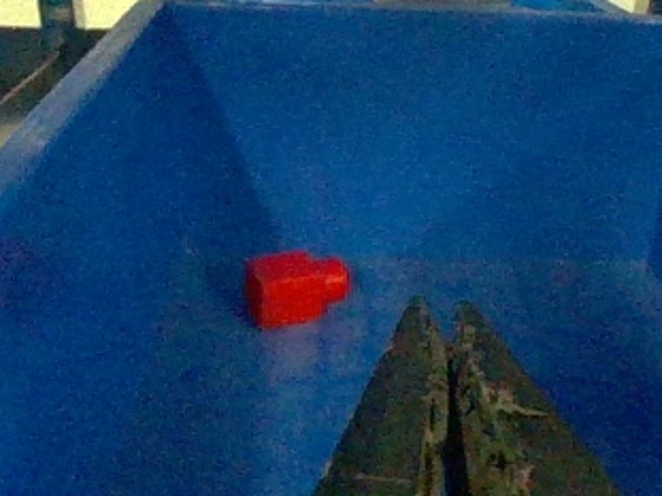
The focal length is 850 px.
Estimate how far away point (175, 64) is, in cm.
49.9
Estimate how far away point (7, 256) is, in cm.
26.0
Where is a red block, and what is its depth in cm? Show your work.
Location: (294, 286)
Opposite edges: (245, 297), (352, 276)
Size in pixels = sqrt((352 - 245)**2 + (297 - 276)**2) = 109 px
Real size ~ 6.3 cm
Distance = focal length * real size / size in pixels = 850 * 6.3 / 109 = 49.1 cm
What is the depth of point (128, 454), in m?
0.40
